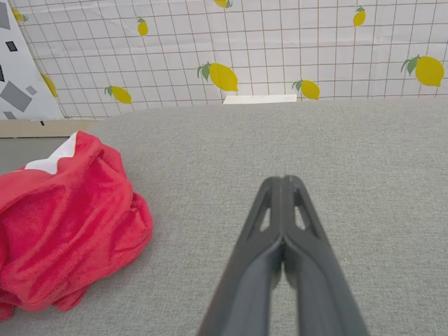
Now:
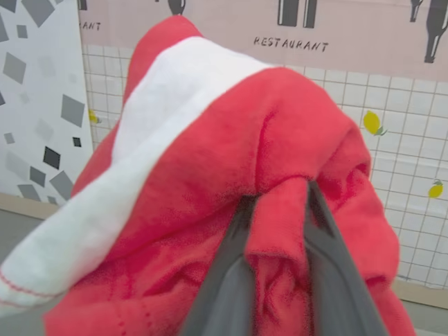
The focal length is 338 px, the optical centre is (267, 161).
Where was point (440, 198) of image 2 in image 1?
[365, 24]
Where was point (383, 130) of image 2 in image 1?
out of view
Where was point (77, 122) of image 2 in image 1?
[5, 25]
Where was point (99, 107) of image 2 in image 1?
[21, 3]
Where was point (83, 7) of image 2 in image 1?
out of view
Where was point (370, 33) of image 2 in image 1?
out of view
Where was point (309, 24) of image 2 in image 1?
out of view
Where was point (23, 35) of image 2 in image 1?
out of view
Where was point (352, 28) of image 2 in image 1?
out of view
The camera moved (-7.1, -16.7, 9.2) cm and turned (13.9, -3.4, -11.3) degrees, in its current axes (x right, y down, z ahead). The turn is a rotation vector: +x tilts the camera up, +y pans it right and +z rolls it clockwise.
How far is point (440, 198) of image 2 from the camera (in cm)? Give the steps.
Match in image 1: (365, 24)
Lens distortion: small
Corrected for the turn = (365, 24) rotated by (-13.9, 3.4, 11.3) degrees = (397, 133)
Disparity in y = 133 - 198 = -65 px
Pixels from centre = 133 - 161 = -28 px
Depth = (focal length × move down - pixels from centre × move ahead) / disparity = (338 × (-16.7) - (-28) × 9.2) / (-65) = (-5644.6 - (-257.6)) / (-65) = -5387 / (-65) = 82.9 cm
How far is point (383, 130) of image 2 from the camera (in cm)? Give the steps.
Match in image 1: out of view, so can't triangulate
Depth by eye ≈ 79.1 cm
